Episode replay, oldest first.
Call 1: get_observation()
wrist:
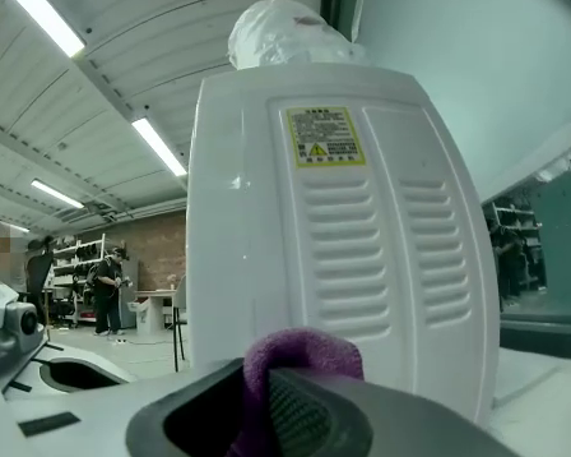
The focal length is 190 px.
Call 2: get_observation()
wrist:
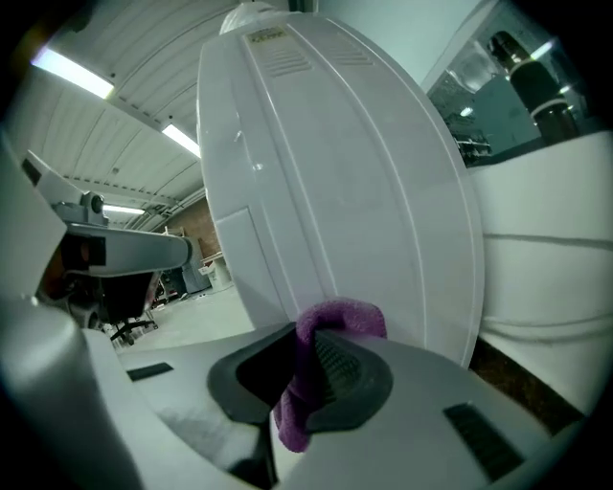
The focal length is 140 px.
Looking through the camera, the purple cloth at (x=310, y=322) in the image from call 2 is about 9 cm away.
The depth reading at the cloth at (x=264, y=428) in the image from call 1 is 7 cm.
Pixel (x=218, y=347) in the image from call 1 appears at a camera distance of 11 cm.
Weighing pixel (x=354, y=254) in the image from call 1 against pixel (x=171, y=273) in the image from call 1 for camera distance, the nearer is pixel (x=354, y=254) in the image from call 1.
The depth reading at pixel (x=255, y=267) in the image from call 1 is 13 cm.
